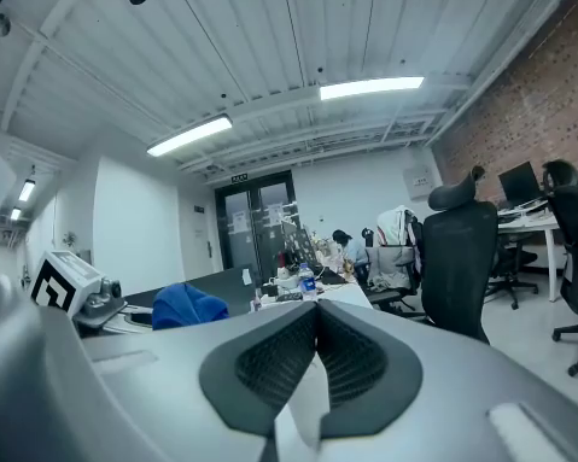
**From this vantage point, how far off is point (187, 62) in feet?**
4

**Which is nearer to us in this shot, point (334, 87) or point (330, 132)?**
point (334, 87)

**what depth is point (147, 163) at
(in feet)**
8

**Can you tell how far point (337, 250) is from the camera in feet?**
7

**how far is point (330, 132) from point (333, 228) in real life
(in feet)**
6

**Along the viewing direction, how far away is point (333, 228) in feet?**
11

**Camera-to-point (251, 64) range in feet?**
5

**I want to know how far point (147, 163) is from point (334, 87). (in feet)**
9

